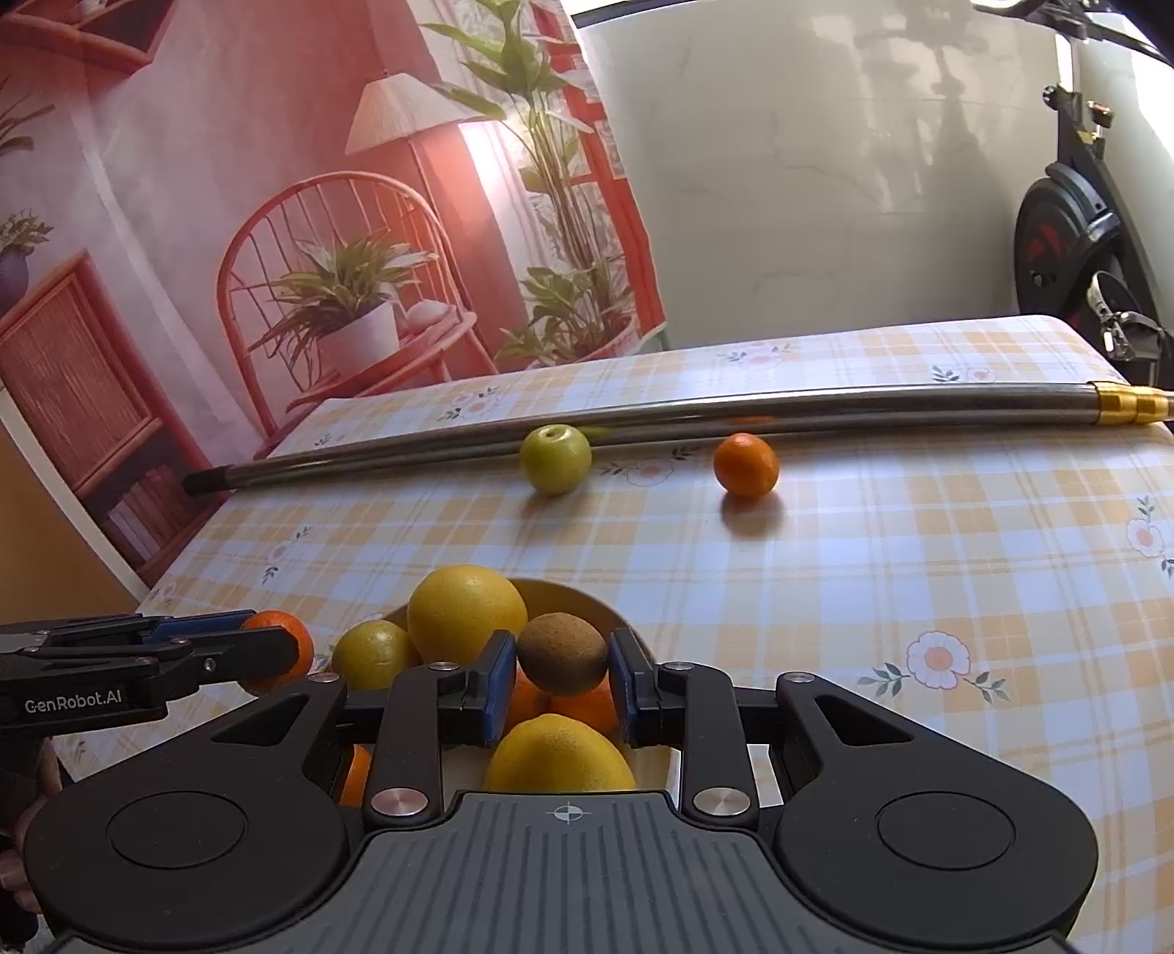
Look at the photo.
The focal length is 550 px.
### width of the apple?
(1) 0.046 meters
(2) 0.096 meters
1

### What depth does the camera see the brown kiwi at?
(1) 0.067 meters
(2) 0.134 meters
2

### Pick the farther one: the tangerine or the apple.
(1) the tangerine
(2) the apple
2

